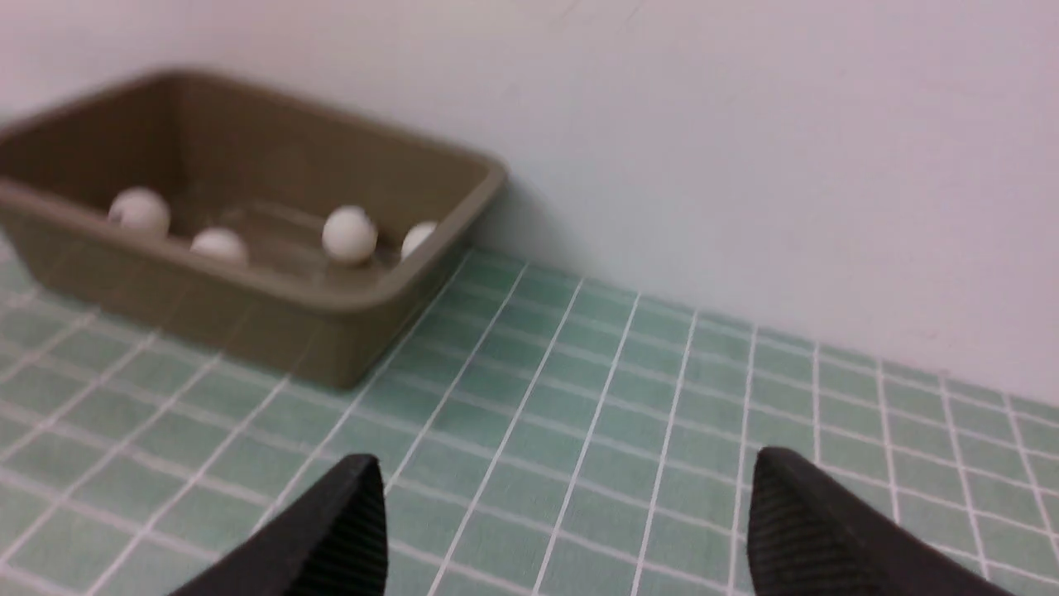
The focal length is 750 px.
How wide is the ball at 351,234, so I know how far to open the claw? [centimeters]
Answer: 3.6 centimetres
